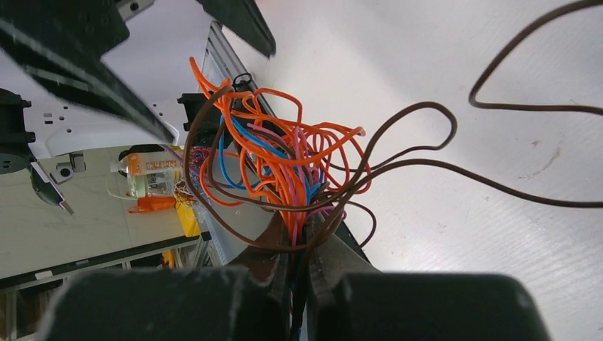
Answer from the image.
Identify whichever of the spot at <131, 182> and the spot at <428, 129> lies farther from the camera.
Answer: spot at <131, 182>
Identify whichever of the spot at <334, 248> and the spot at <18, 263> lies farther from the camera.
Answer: spot at <18, 263>
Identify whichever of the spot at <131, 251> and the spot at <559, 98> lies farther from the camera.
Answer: spot at <131, 251>
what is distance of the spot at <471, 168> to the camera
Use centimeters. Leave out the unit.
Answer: 28.5
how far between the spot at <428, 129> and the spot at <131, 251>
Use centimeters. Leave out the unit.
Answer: 285.7
